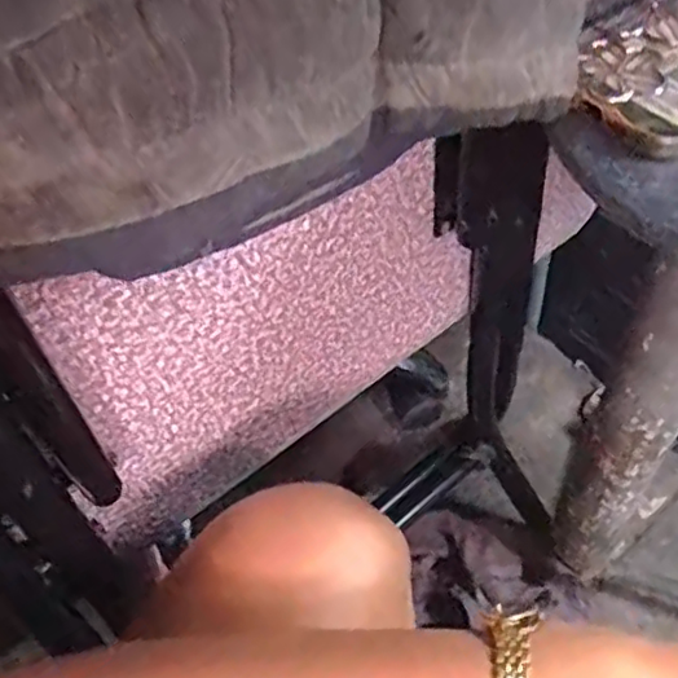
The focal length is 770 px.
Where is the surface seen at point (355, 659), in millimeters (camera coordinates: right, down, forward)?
(6, 129, 299)

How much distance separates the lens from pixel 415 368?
86.2 centimetres

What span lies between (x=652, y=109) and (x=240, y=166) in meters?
0.19

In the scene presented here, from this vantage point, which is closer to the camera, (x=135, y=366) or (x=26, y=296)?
(x=26, y=296)

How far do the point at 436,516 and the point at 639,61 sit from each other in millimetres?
504

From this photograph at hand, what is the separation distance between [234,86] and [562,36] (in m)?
0.13

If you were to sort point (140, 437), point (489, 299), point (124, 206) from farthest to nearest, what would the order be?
point (489, 299), point (140, 437), point (124, 206)

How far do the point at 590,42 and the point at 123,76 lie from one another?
235mm

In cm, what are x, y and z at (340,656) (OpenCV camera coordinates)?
(0.1, 12.8, 30.0)

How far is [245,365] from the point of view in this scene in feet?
1.44

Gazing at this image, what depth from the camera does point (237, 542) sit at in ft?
1.18

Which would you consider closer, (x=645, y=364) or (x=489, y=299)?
(x=645, y=364)

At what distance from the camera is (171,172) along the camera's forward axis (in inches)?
7.74

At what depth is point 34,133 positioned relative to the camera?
0.608 feet

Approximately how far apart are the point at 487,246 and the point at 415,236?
68mm

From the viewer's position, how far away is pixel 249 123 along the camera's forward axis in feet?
0.69

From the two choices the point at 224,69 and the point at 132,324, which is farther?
the point at 132,324

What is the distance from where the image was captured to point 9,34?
171 millimetres

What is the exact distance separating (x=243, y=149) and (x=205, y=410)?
0.822 ft

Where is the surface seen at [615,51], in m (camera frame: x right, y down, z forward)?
(0.121, -0.125, 0.340)

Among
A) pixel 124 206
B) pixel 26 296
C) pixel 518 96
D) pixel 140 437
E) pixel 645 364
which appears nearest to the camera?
pixel 124 206

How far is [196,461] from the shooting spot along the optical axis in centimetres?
45.6

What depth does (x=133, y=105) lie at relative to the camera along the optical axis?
0.621ft
